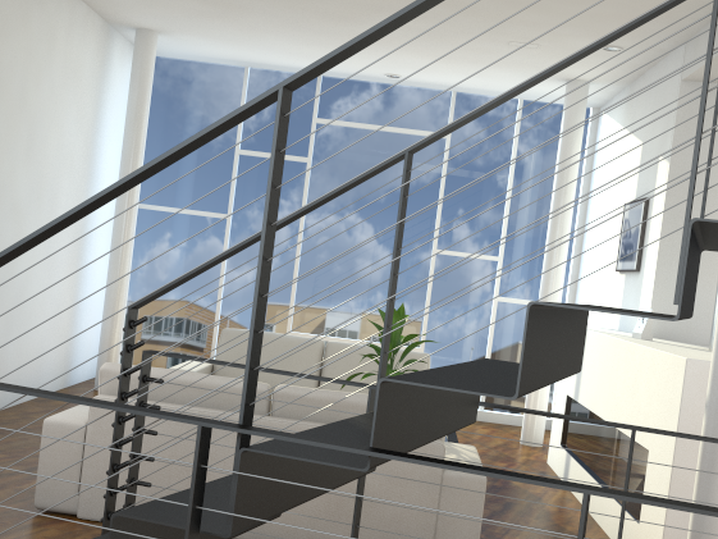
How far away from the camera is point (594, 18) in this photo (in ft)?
18.8

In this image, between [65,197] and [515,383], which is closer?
[515,383]

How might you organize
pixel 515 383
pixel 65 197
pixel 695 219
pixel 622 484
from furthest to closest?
pixel 65 197
pixel 622 484
pixel 515 383
pixel 695 219

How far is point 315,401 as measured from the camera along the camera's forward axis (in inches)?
160

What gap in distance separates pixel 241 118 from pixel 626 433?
315cm

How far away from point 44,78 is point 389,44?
81.9 inches

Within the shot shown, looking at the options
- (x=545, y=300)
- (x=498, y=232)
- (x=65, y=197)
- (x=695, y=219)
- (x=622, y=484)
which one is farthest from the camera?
(x=498, y=232)

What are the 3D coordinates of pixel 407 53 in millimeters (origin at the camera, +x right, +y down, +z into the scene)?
(307, -1365, 7218)

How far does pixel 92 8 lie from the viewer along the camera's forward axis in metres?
7.03

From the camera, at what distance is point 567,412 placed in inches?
251

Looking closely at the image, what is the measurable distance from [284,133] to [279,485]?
2.33 ft

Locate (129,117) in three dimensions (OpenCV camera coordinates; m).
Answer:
(-1.51, -1.00, 7.50)

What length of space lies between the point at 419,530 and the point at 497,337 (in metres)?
4.59

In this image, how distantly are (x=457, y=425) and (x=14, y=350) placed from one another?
427 cm

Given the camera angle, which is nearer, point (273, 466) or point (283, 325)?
point (273, 466)

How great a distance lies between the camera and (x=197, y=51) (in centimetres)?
811

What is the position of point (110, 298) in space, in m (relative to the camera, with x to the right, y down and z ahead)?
(-1.64, 0.20, 7.49)

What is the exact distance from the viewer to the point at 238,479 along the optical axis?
2070mm

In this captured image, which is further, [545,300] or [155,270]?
[155,270]

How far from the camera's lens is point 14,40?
579 centimetres

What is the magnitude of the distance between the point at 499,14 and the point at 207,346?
3.74 m

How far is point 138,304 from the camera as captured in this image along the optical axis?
3.11 meters

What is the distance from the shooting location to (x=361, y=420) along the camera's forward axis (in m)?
2.64
